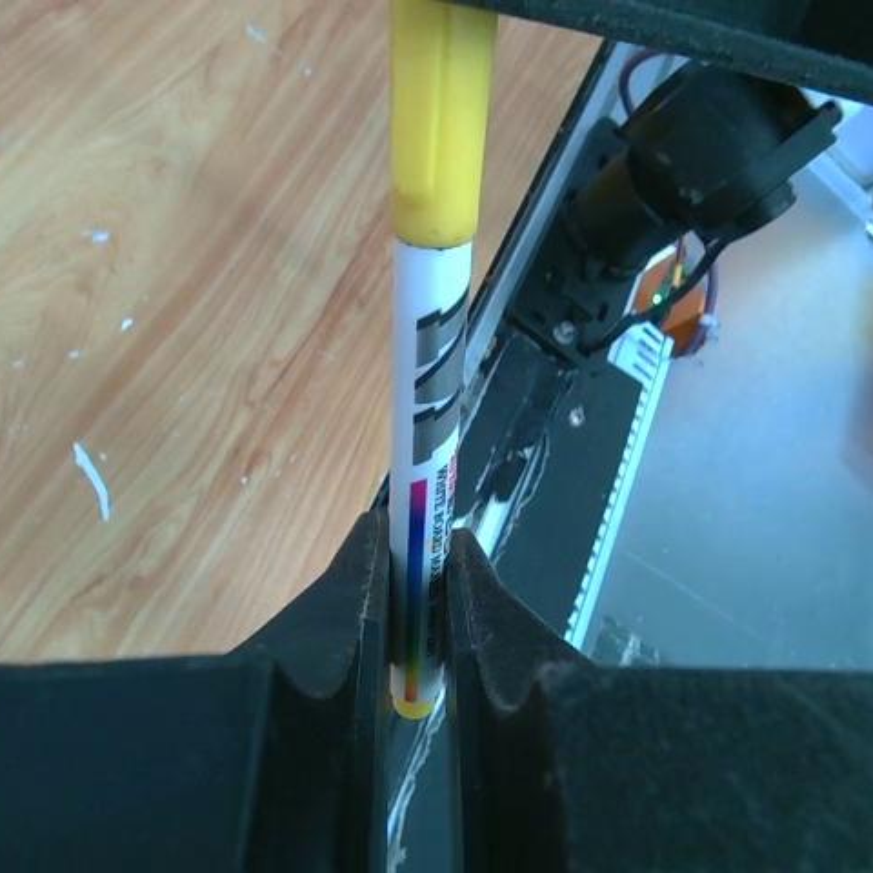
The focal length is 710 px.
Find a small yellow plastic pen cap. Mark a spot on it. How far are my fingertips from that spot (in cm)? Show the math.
Where the fingertips would meet: at (420, 531), depth: about 14.9 cm
Small yellow plastic pen cap: at (439, 40), depth: about 7.4 cm
Ahead = object depth - fingertip depth = 7.4 - 14.9 = -7.5 cm
Right of the fingertips: about 0.2 cm
Down from the fingertips: about -6.1 cm
Distance = sqrt(ahead^2 + right^2 + down^2) = sqrt((-7.5)^2 + 0.2^2 + (-6.1)^2) = 9.7 cm
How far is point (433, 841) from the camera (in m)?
0.31
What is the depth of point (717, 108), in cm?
32.9
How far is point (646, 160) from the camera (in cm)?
36.0
